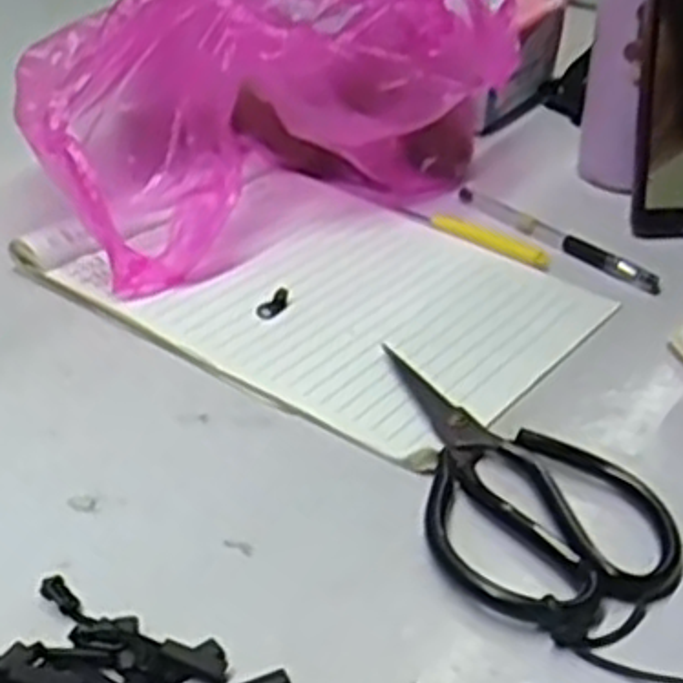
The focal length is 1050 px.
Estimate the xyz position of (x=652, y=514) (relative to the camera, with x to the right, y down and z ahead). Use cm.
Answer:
(13.1, 7.3, 43.5)

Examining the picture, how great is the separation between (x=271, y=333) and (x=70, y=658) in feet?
0.739

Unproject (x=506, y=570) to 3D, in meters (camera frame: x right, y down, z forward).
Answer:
(0.068, 0.094, 0.423)

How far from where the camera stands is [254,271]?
584mm

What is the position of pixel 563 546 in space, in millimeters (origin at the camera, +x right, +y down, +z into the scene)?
(88, 82, 411)

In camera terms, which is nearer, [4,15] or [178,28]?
[178,28]

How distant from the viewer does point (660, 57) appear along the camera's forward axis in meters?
0.627

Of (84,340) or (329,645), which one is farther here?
(84,340)

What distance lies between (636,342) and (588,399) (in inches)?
2.60

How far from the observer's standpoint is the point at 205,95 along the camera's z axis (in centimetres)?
57.7

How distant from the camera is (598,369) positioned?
52.4cm

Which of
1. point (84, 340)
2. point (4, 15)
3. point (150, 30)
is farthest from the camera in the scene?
point (4, 15)

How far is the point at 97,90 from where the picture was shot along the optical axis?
1.959 feet

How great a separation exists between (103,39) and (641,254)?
329 millimetres

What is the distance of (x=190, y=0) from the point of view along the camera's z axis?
0.590 metres

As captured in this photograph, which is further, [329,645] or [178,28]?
[178,28]

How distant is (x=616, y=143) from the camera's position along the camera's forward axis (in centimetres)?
67.6

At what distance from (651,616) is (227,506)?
17.5 cm

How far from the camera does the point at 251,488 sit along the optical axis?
446 mm

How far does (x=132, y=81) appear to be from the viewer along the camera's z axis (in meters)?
0.588

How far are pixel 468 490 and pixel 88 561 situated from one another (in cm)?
15.9

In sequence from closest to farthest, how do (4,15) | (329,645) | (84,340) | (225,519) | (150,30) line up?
(329,645) < (225,519) < (84,340) < (150,30) < (4,15)

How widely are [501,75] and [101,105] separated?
243 millimetres
